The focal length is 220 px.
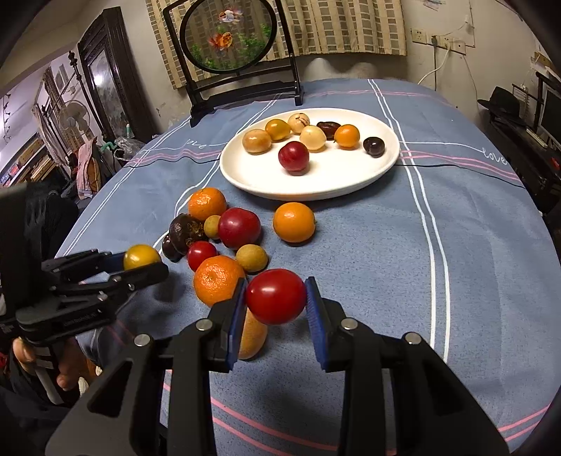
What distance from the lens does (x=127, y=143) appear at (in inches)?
41.95

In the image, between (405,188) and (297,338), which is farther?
(405,188)

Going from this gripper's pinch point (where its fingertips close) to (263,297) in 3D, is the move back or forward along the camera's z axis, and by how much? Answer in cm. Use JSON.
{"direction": "back", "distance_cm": 2.6}

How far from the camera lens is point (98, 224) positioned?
336mm

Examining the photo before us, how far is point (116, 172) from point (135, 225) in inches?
81.01

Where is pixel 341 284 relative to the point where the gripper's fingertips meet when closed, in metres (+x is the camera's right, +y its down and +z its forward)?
(0.050, 0.008, 0.037)

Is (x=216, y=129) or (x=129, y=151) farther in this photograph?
(x=129, y=151)

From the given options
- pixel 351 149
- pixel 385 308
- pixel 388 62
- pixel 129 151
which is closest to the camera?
pixel 385 308

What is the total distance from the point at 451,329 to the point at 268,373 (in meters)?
0.142

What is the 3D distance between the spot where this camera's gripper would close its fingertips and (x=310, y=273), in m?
0.057

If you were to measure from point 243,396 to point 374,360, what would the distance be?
0.109m

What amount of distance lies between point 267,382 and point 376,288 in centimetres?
10.9

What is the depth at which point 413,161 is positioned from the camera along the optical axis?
0.242 meters

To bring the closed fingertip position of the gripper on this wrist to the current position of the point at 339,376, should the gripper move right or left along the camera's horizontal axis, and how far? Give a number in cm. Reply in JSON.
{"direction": "right", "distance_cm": 4.0}

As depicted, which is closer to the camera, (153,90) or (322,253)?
(322,253)

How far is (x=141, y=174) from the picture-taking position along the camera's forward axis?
0.422 metres

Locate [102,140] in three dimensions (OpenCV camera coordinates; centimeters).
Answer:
(-167.0, -84.2, 140.5)

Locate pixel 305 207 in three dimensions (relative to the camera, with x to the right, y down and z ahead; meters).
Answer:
(0.025, -0.020, 0.195)

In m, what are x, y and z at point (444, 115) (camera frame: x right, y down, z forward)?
(0.362, -0.247, 0.313)

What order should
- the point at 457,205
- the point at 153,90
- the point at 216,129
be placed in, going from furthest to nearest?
the point at 153,90 > the point at 216,129 > the point at 457,205

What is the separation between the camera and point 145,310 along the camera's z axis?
0.183 metres

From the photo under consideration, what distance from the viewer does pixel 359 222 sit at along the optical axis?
0.200 m

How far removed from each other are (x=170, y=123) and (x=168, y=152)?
38.28 inches

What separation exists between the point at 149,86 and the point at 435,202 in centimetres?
190.0

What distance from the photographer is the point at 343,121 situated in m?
0.331

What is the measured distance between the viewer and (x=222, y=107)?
624 millimetres

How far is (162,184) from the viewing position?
35.2cm
